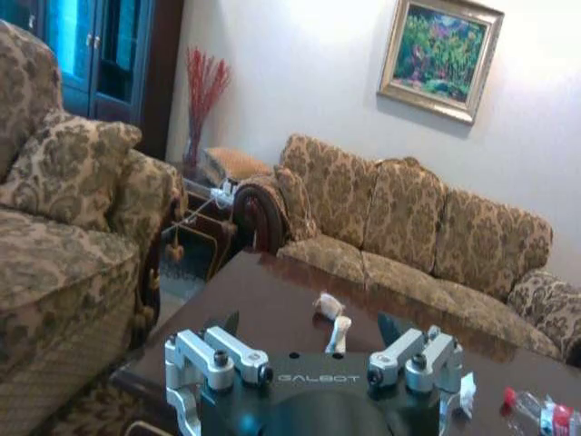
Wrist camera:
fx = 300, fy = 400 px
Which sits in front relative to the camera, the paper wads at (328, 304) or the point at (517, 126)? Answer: The paper wads at (328, 304)
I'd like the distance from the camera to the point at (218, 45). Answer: 8.6 feet
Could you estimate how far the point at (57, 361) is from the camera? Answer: 3.1 feet
